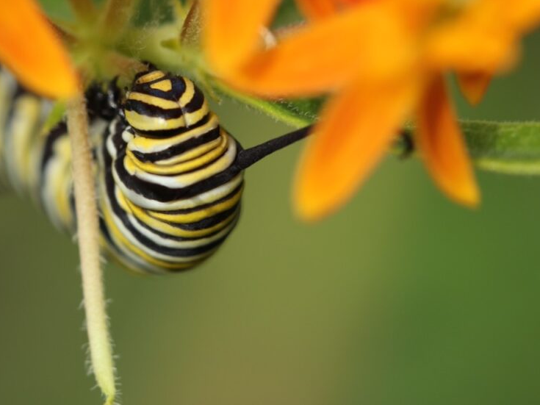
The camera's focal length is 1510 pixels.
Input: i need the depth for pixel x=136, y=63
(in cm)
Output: 8.2cm
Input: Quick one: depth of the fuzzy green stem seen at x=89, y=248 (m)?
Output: 0.077m
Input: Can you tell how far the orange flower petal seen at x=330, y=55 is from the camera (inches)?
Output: 2.5in
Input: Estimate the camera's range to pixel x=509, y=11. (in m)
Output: 0.064m
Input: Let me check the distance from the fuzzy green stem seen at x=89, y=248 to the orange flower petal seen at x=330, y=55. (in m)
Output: 0.020m
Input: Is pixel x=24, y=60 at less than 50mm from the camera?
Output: no
